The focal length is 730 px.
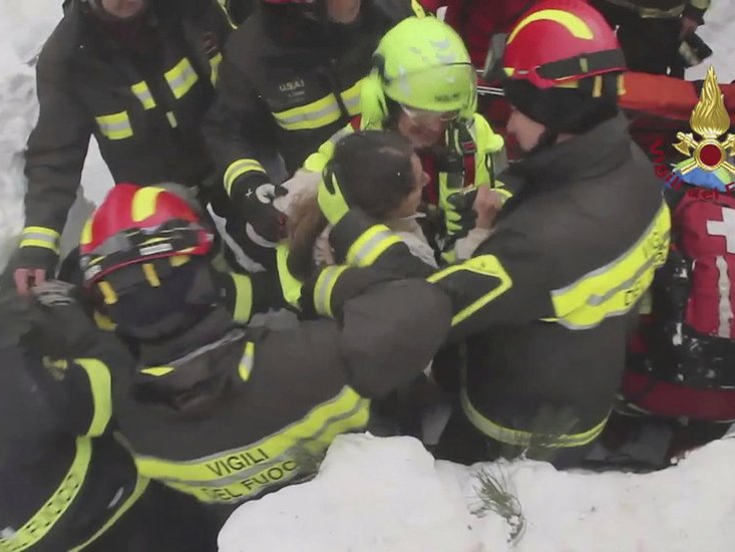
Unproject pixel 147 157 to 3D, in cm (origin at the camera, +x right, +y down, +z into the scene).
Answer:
(-78, -42, 264)

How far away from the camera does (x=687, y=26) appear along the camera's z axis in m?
3.36

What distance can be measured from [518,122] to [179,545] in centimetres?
147

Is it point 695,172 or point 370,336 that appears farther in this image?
point 695,172

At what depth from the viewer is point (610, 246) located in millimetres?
1668

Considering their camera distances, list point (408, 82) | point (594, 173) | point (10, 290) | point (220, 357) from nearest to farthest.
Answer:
point (220, 357) → point (594, 173) → point (408, 82) → point (10, 290)

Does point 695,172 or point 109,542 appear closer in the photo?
point 109,542

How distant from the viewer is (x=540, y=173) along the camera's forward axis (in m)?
1.74

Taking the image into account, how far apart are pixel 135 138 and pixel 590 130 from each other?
1.58 m

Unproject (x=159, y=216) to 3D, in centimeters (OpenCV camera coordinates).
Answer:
(-41, -12, 146)

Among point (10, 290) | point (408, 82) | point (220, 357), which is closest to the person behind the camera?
point (220, 357)

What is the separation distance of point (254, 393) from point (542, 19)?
3.73 feet

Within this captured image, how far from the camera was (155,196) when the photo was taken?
1.53 m

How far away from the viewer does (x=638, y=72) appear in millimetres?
3346

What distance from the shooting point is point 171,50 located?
8.13 ft

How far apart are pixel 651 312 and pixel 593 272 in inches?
23.5

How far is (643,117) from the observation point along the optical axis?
10.2 ft

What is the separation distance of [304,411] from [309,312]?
436mm

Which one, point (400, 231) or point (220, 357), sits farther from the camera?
point (400, 231)

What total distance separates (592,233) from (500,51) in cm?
60

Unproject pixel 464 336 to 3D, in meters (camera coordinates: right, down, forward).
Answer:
(0.23, 0.15, 1.76)

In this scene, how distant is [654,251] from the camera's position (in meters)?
1.80

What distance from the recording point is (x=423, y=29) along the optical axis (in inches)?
85.0
